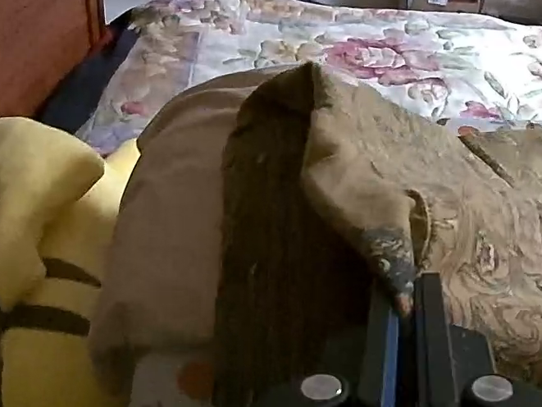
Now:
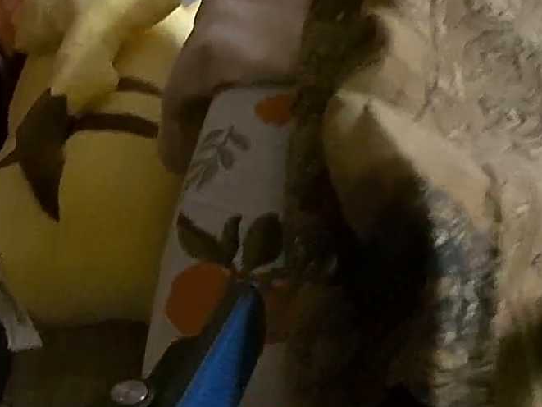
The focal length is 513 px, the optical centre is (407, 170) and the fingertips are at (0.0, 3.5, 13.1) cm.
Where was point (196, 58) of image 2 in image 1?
[114, 313]
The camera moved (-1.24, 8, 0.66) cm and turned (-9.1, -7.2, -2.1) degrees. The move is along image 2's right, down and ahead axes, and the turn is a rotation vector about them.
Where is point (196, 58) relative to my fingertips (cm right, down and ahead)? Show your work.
In image 1: (114, 313)
Lens distortion: too large to triangulate
Depth by eye ≈ 21.2 cm
Right of the camera ≈ -9.5 cm
Down from the camera ≈ -5.0 cm
From the fingertips = (right, down, depth) − fingertips = (-9.5, -5.0, 21.2) − (0.0, 3.5, 13.1) = (-9.5, -8.5, 8.1) cm
Between the fingers? no
